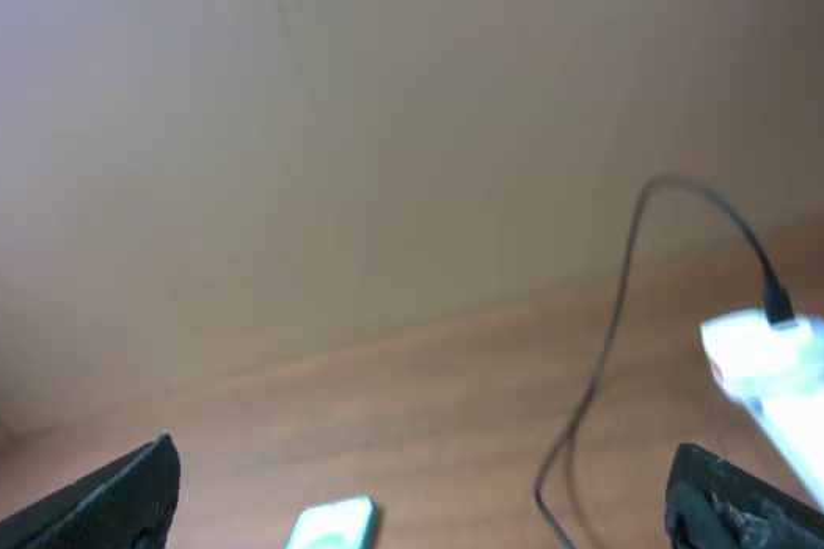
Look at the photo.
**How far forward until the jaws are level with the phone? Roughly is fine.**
Around 8 inches.

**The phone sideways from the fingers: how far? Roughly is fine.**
Left: 3 inches.

